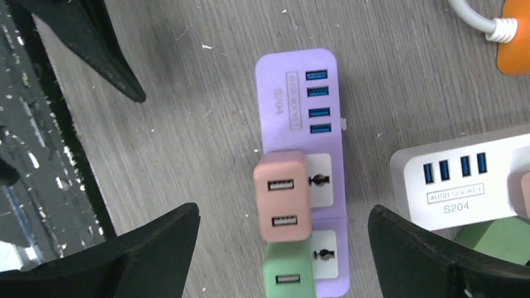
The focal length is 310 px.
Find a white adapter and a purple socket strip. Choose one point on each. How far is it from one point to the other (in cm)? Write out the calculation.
White adapter: at (456, 176), depth ≈ 18.2 cm
Purple socket strip: at (296, 73), depth ≈ 17.9 cm
Difference across the image ≈ 11.3 cm
Depth difference = 18.2 - 17.9 = 0.3 cm
Straight-line distance = √(difference across the image² + depth difference²) = √(11.3² + 0.3²) = 11.3 cm
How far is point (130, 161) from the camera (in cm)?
22.9
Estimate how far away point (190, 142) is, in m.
0.223
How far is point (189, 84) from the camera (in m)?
0.215
